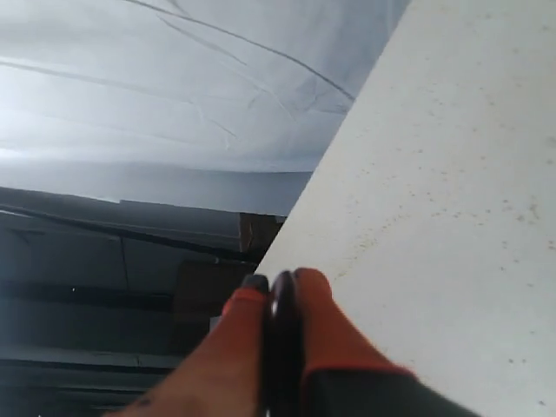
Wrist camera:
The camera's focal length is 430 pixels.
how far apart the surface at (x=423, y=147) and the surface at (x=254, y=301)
23.5 cm
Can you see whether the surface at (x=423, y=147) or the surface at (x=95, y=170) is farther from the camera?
the surface at (x=95, y=170)
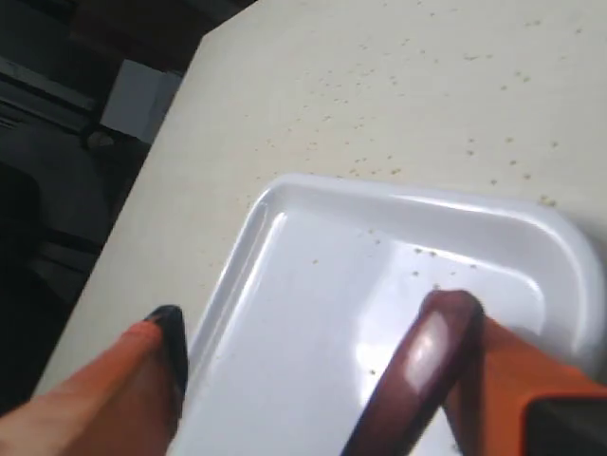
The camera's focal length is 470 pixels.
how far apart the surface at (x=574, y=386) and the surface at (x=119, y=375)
7.7 cm
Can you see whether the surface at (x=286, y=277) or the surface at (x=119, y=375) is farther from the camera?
the surface at (x=286, y=277)
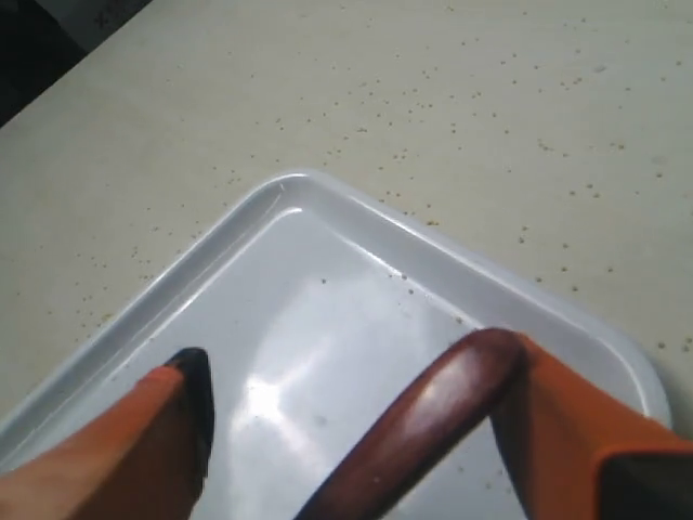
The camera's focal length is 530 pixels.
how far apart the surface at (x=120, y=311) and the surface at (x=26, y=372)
6.5 cm
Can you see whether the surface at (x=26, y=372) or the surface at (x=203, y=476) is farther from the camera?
the surface at (x=26, y=372)
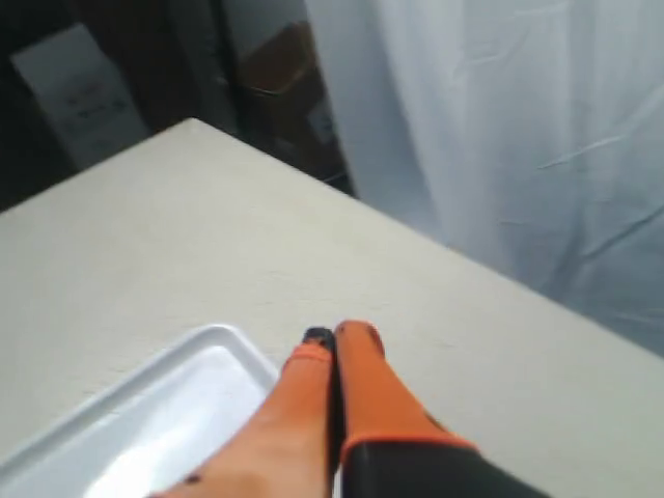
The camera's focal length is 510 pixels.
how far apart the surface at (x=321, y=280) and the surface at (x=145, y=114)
122.8 cm
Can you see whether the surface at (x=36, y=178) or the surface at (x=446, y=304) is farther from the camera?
the surface at (x=36, y=178)
